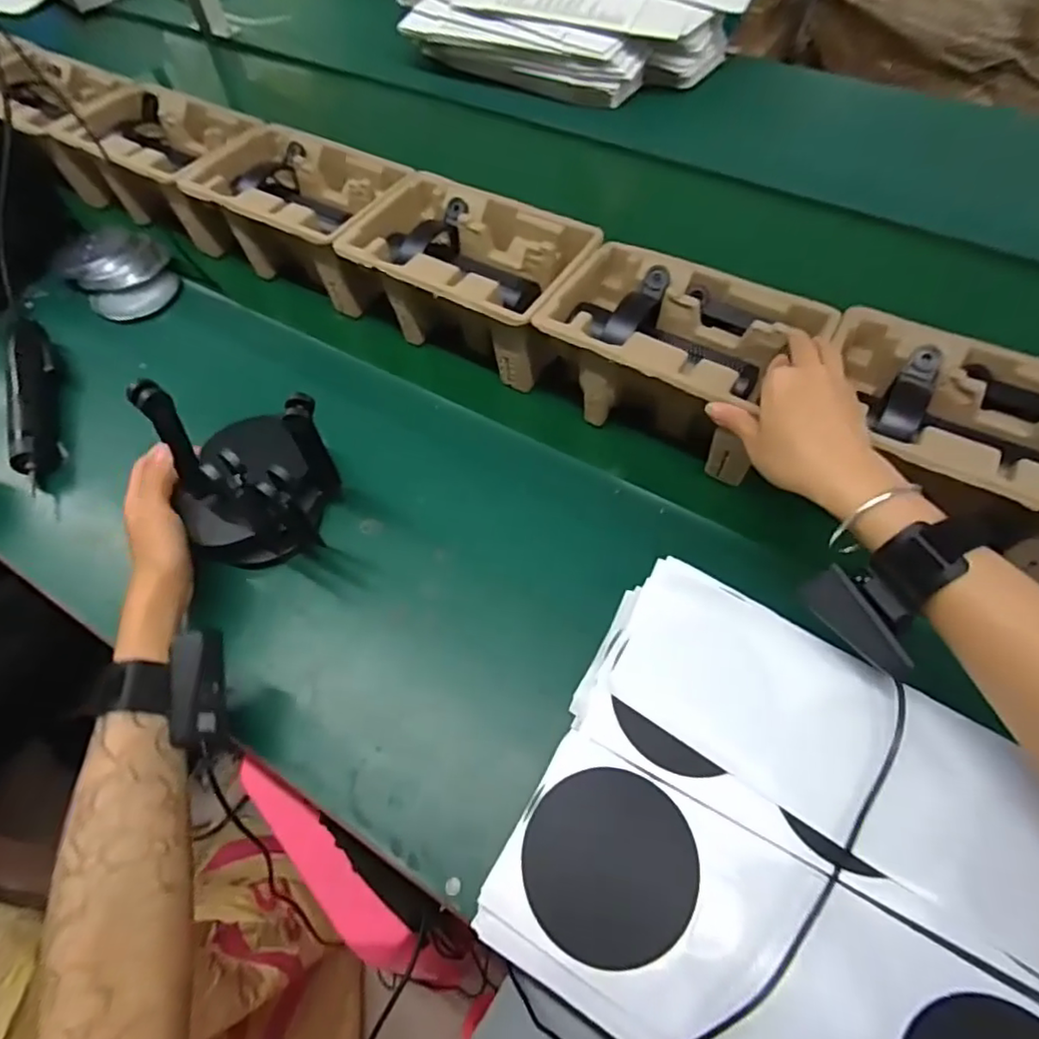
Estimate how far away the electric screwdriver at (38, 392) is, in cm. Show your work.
Opposite edges: (33, 320), (35, 488)
Real size across the view ≈ 17.0 cm
Size in pixels = √((35 − 33)² + (488 − 320)²) = 168 px
Focal length ≈ 610 px
Depth = focal length × real size / size in pixels = 610 × 17.0 / 168 = 61.7 cm
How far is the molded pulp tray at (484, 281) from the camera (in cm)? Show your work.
Opposite edges: (333, 248), (545, 342)
Real size across the view ≈ 23.8 cm
Size in pixels = √((545 − 333)² + (342 − 248)²) = 232 px
Depth = focal length × real size / size in pixels = 610 × 23.8 / 232 = 62.6 cm
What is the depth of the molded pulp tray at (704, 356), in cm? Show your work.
Opposite edges: (533, 323), (839, 313)
Real size across the view ≈ 27.6 cm
Size in pixels = √((839 − 533)² + (323 − 313)²) = 306 px
Depth = focal length × real size / size in pixels = 610 × 27.6 / 306 = 55.0 cm
